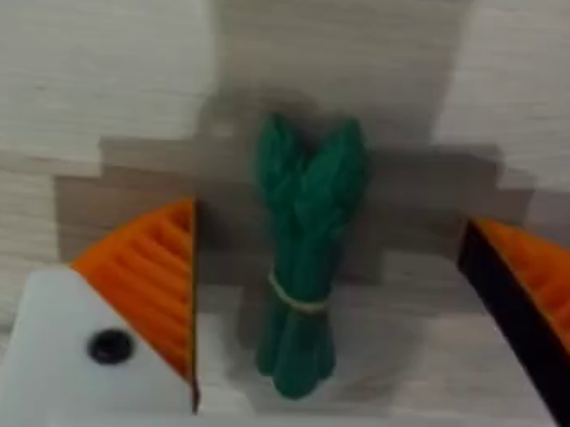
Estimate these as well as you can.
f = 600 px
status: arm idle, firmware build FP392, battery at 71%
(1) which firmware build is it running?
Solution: it's running firmware build FP392.
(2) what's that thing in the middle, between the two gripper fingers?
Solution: it looks like a toy bunch of green asparagus.
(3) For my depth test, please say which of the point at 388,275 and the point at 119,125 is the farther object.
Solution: The point at 388,275 is further away.
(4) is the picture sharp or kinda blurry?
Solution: a bit blurry and soft
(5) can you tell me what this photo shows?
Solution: a green toy asparagus bundle with a band around it lies on a pale wood-look surface between a gripper's orange and black fingers.
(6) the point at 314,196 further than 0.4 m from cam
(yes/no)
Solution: no
